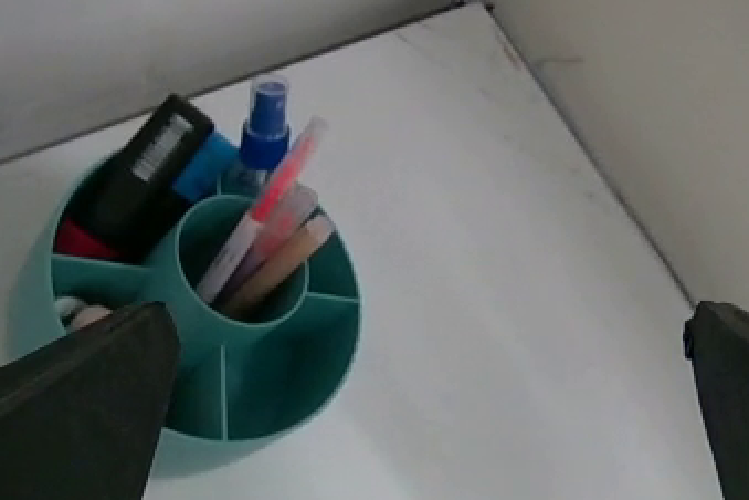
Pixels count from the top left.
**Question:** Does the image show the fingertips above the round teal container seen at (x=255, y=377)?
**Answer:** Yes.

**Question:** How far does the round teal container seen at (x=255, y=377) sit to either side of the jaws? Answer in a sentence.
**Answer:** Taken left-right from the claw, the round teal container is located 0.103 m left.

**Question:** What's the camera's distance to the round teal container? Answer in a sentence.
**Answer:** From the lens, the round teal container is about 0.447 m away.

